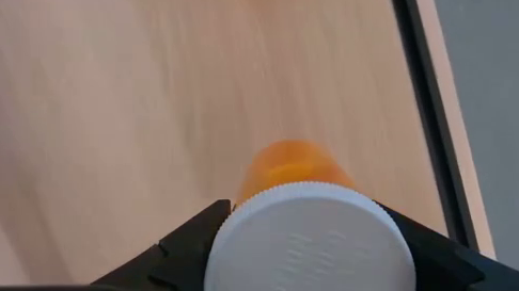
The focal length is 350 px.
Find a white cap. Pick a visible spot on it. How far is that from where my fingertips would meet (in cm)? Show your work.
Where the fingertips would meet: pixel (299, 212), depth ≈ 10.9 cm
White cap: pixel (310, 275), depth ≈ 6.8 cm
Ahead = object depth − fingertip depth = 6.8 − 10.9 = -4.1 cm
Right of the fingertips ≈ -0.2 cm
Down from the fingertips ≈ 0.6 cm
Total distance = √(ahead² + right² + down²) = √((-4.1)² + (-0.2)² + 0.6²) = 4.1 cm
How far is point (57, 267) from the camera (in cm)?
23.6
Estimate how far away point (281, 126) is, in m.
0.188
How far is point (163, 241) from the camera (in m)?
0.076
